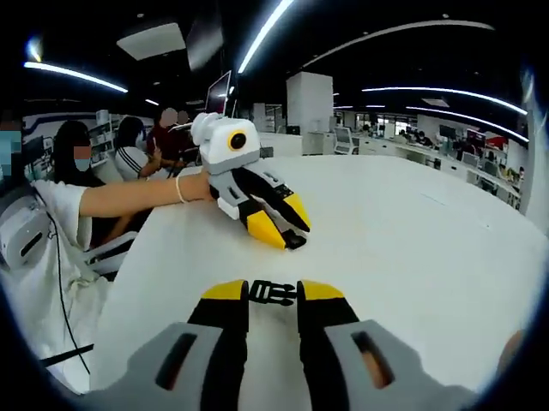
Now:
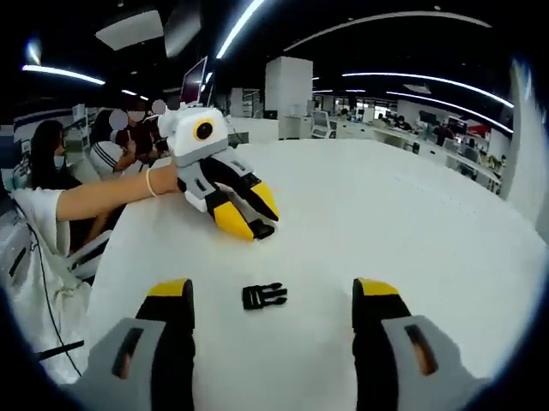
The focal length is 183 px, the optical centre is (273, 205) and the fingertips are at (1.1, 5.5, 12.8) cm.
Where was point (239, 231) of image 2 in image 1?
[272, 240]
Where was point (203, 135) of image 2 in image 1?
[237, 145]
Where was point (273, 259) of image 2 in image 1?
[304, 268]
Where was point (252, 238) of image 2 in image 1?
[284, 248]
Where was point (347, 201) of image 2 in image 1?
[373, 215]
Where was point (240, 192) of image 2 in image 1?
[272, 202]
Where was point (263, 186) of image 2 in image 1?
[295, 197]
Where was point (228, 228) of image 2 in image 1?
[261, 236]
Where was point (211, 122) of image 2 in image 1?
[245, 133]
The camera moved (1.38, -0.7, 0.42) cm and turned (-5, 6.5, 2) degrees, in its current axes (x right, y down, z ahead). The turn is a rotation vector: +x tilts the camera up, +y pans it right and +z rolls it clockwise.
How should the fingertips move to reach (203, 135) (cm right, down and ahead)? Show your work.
Match in image 1: (237, 145)
Lens distortion: small
With the camera's turn undone = (237, 145) rotated by (5, -6.5, -2) degrees = (211, 126)
Disparity in y = 126 - 135 = -9 px, too small to triangulate
Depth by eye ≈ 20.4 cm
Right of the camera ≈ -8.7 cm
Down from the camera ≈ -8.7 cm
From the fingertips = (right, down, depth) - fingertips = (-8.7, -8.7, 20.4) - (1.1, 5.5, 12.8) = (-9.8, -14.2, 7.6) cm
Would closing now pinch that exact spot? no
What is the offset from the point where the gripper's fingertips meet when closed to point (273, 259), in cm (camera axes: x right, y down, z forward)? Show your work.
Match in image 1: (304, 268)
Lens distortion: too large to triangulate
Depth by eye ≈ 17.2 cm
Right of the camera = (x - centre x) · depth / focal length = (273 - 273) · 17.2 / 183 = 0.0 cm
Down from the camera = (y - centre y) · depth / focal length = (259 - 205) · 17.2 / 183 = 5.1 cm
From the fingertips = (right, down, depth) - fingertips = (0.0, 5.1, 17.2) - (1.1, 5.5, 12.8) = (-1.1, -0.4, 4.4) cm
Would closing now pinch that exact spot? no
